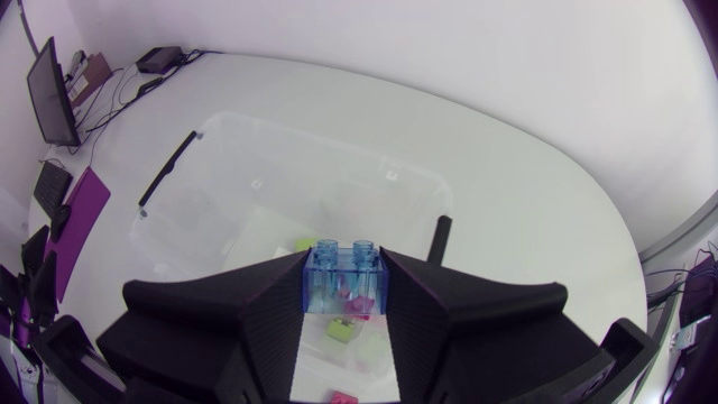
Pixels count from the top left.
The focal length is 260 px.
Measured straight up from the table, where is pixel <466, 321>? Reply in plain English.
Its height is 315mm.
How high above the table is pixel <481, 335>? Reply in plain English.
It's 312mm up.
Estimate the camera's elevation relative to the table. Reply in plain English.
The camera is at 360mm.
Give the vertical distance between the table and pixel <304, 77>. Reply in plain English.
Its height is 0mm.
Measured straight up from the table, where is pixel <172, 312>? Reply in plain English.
It's 317mm up.
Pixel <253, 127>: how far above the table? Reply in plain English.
Its height is 169mm.
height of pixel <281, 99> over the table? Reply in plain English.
Its height is 0mm.
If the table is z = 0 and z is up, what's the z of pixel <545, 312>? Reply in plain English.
Its height is 314mm.
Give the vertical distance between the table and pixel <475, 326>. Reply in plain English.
Its height is 314mm.
